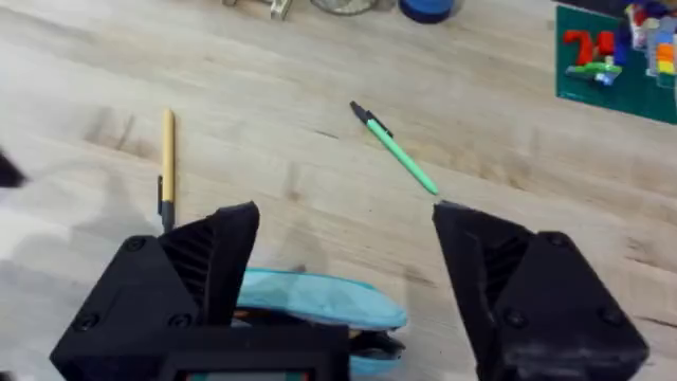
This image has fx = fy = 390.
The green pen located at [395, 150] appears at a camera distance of 43.9 centimetres.
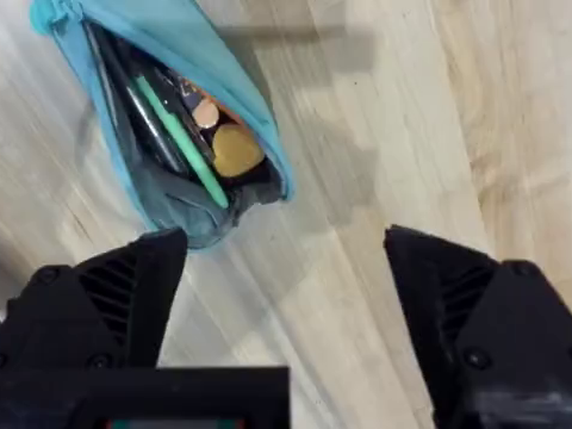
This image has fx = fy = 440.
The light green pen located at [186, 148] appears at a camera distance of 31.2 centimetres.
